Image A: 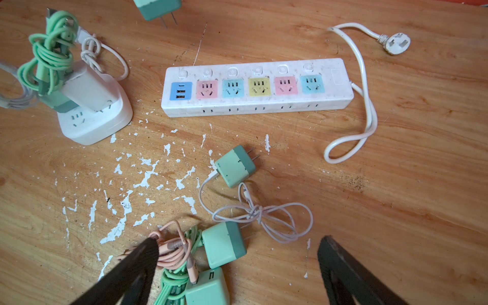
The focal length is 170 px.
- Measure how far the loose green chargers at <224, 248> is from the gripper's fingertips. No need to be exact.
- 123 millimetres
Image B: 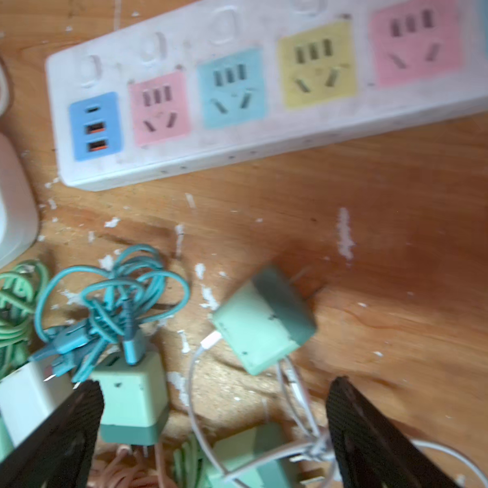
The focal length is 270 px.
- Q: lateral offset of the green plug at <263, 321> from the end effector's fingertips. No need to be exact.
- right: 27 millimetres
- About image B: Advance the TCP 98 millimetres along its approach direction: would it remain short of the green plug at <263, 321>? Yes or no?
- no
